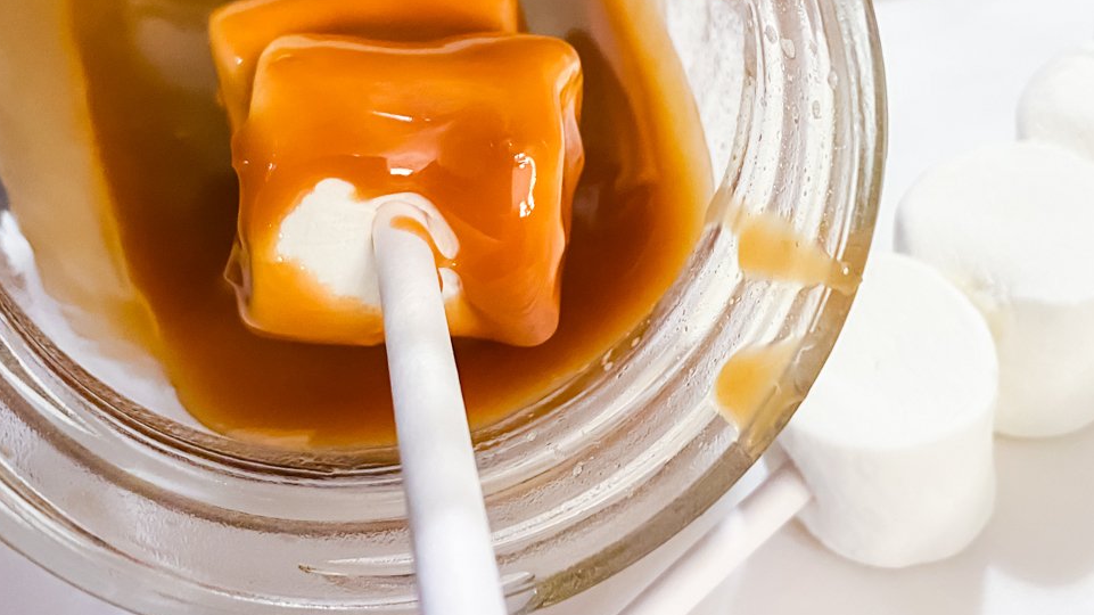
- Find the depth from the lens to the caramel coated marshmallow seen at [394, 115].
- 7 in.
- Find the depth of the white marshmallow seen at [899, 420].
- 7 in.
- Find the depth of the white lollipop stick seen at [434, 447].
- 6 in.
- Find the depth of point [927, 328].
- 7 in.
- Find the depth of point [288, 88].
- 7 in.
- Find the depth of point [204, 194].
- 7 in.
